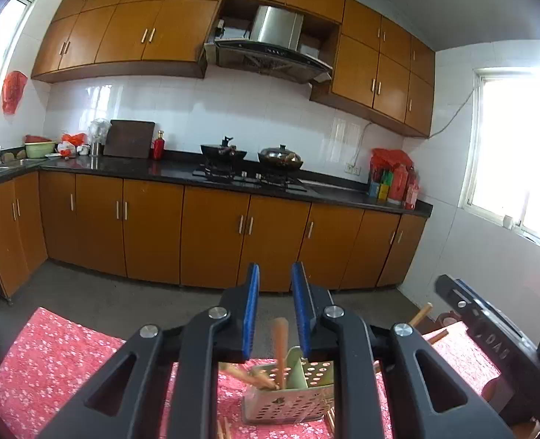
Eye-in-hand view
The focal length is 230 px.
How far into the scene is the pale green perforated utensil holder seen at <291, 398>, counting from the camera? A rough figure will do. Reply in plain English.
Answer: From where the picture was taken, the pale green perforated utensil holder seen at <291, 398> is about 0.2 m away.
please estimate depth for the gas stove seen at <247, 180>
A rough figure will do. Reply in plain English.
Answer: From where the picture was taken, the gas stove seen at <247, 180> is about 1.4 m away.
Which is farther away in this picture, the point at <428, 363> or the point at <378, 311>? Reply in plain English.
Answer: Of the point at <428, 363> and the point at <378, 311>, the more distant from the viewpoint is the point at <378, 311>.
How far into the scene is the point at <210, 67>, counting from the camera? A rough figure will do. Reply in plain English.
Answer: The distance from the camera to the point at <210, 67> is 1.4 m.
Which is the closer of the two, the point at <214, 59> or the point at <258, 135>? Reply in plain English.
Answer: Of the two, the point at <214, 59> and the point at <258, 135>, the one nearest the camera is the point at <214, 59>.
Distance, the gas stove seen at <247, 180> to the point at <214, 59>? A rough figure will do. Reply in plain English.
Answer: The actual distance between the gas stove seen at <247, 180> and the point at <214, 59> is close to 1.0 m.
